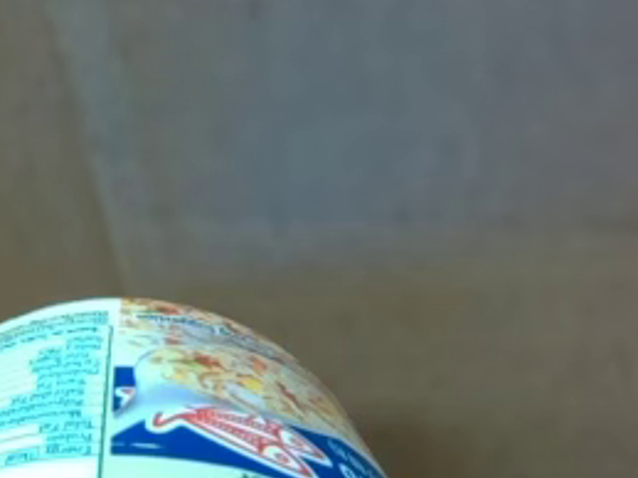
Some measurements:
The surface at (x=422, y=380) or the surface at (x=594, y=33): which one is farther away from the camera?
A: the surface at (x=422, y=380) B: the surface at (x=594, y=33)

A

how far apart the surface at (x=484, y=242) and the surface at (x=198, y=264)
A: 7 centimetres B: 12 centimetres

A

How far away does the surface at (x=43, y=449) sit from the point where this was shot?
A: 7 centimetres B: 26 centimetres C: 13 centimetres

A

